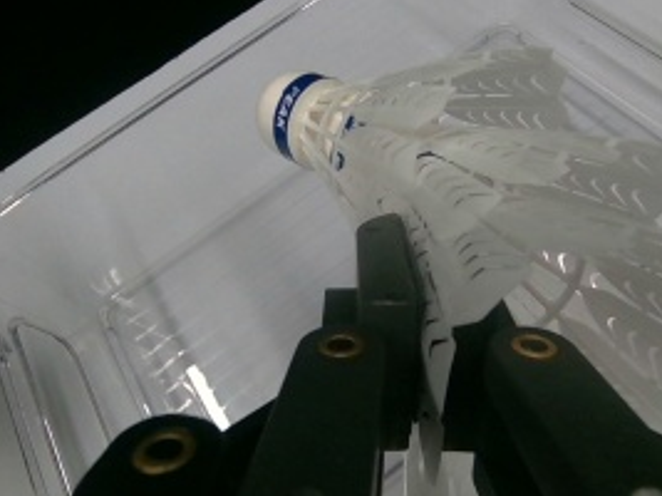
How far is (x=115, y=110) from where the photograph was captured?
334 millimetres

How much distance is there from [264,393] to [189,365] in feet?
0.125

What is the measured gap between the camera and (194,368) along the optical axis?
0.237m

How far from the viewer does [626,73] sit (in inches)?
9.69

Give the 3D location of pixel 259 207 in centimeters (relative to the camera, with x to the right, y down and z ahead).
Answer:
(-3.5, -2.0, 26.7)

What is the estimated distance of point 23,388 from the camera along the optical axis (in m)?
0.168

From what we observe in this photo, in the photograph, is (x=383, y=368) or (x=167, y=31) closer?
(x=383, y=368)

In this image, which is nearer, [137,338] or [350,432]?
[350,432]

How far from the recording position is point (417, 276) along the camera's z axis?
89 millimetres

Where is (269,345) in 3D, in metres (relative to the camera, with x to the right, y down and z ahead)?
(-0.026, 0.042, 0.232)

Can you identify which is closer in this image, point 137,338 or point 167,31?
point 137,338

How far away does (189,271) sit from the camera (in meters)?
0.261

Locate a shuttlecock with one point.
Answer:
[484,199]

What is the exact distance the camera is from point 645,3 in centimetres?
26.0

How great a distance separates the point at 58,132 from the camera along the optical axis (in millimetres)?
363

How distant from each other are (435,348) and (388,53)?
0.799ft

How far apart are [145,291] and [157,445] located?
216 mm

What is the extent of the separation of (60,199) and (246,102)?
0.383 feet
